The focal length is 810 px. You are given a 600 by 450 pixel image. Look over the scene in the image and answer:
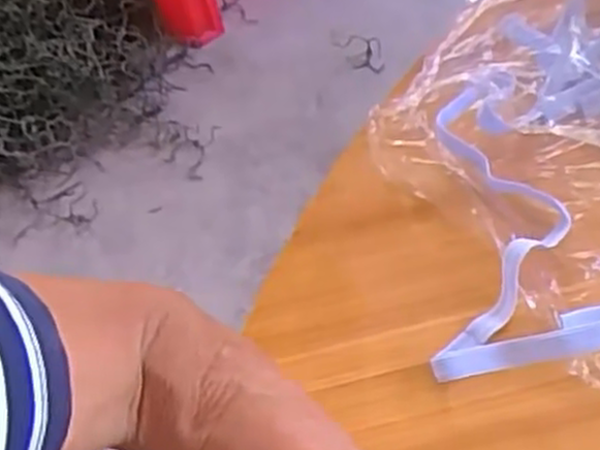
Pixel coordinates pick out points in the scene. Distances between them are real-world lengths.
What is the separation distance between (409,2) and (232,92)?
36.9cm

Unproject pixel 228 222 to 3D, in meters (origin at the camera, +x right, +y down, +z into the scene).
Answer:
(-0.115, -0.003, 1.364)

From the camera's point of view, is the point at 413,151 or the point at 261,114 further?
the point at 261,114

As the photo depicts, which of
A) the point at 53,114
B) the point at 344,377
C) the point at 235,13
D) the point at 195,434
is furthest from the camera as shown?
the point at 235,13

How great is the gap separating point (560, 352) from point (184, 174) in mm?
1166

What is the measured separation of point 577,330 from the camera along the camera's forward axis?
332 mm

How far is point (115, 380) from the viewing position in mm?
302

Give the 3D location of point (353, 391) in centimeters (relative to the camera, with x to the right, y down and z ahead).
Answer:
(2.4, 7.6, 36.4)

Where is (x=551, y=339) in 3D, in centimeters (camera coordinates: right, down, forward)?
(10.8, 4.9, 33.6)

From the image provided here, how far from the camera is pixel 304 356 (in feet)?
1.24

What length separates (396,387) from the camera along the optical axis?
36.3 centimetres

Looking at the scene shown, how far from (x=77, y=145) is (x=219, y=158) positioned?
246mm

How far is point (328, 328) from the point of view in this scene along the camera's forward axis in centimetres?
38.5

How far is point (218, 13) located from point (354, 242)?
1274 millimetres

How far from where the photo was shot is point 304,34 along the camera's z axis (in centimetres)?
151.9

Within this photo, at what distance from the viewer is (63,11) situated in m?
1.56

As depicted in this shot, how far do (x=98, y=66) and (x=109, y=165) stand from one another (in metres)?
0.19

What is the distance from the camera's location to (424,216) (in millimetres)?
408

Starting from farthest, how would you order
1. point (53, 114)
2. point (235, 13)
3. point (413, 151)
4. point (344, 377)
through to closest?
1. point (235, 13)
2. point (53, 114)
3. point (413, 151)
4. point (344, 377)

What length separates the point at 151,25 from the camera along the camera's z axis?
1.60 meters

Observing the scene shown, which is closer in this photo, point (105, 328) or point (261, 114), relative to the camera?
point (105, 328)

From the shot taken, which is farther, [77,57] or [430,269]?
[77,57]

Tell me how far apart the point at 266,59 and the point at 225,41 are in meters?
0.09
